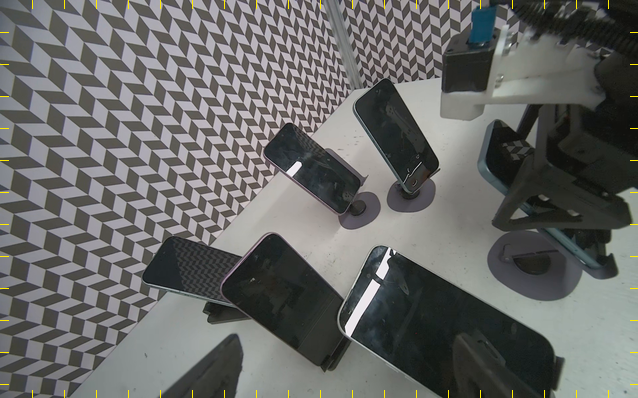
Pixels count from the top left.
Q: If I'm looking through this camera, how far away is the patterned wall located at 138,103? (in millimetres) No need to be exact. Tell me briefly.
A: I'd say 425 mm.
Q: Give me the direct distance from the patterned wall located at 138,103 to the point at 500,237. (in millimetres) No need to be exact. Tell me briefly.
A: Looks like 652 mm.
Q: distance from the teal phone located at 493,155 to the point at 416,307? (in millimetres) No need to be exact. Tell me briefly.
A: Just about 138 mm.
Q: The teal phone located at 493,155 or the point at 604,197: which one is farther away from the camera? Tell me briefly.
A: The teal phone located at 493,155, I'd say.
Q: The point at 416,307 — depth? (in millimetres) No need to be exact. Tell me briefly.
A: 170 mm or so.
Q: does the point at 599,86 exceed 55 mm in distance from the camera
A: Yes
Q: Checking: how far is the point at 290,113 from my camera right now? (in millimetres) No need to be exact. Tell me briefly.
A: I'd say 677 mm.
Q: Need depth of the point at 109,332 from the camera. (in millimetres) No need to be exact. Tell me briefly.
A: Somewhere near 463 mm.
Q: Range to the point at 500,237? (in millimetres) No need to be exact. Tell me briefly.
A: The point at 500,237 sits about 298 mm away.
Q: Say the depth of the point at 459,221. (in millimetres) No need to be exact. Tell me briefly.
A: Somewhere near 334 mm.
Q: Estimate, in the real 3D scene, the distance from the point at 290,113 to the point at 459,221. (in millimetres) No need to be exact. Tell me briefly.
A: It's about 563 mm.
